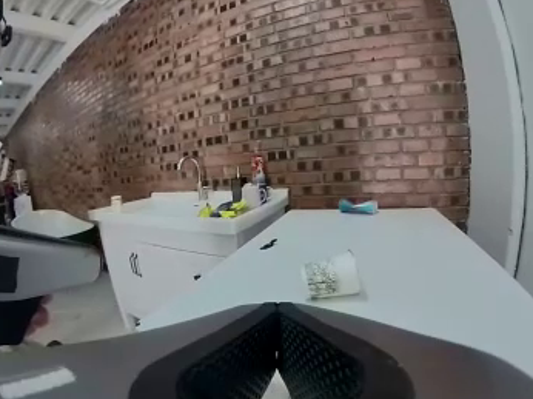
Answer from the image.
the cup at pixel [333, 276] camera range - 32.2 cm.
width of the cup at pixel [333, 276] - 7.9 cm.
